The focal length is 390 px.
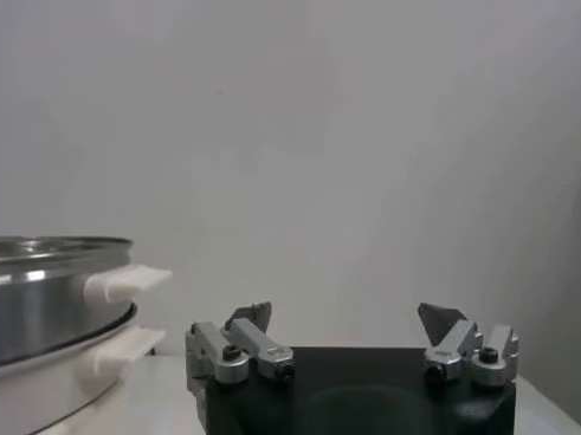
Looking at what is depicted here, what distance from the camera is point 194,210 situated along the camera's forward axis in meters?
0.699

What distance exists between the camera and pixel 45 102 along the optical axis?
0.714 m

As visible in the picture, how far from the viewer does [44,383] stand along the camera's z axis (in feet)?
0.996

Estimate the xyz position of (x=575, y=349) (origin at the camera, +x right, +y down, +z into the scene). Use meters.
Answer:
(0.502, 0.233, 0.630)

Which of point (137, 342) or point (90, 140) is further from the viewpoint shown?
point (90, 140)

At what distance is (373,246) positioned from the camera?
2.171 ft

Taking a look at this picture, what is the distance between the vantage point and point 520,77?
2.009 feet

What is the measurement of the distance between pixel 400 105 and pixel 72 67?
0.566 meters

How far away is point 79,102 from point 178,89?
17.5 cm

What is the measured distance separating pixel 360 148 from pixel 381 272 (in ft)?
0.713

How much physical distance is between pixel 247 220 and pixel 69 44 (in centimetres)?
43.0

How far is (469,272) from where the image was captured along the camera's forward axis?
0.644m

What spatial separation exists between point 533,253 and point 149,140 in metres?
0.697

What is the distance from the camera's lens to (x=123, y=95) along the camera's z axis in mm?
695

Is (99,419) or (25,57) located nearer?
(99,419)

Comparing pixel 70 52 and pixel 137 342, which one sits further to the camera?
pixel 70 52

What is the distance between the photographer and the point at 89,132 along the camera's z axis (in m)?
0.714

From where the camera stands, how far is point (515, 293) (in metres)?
0.637

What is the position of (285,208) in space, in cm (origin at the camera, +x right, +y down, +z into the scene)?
(-0.6, -1.5, 67.6)

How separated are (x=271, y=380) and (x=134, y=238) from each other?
626 mm

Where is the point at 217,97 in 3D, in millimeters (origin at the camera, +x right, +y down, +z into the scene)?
(-123, -205, 677)
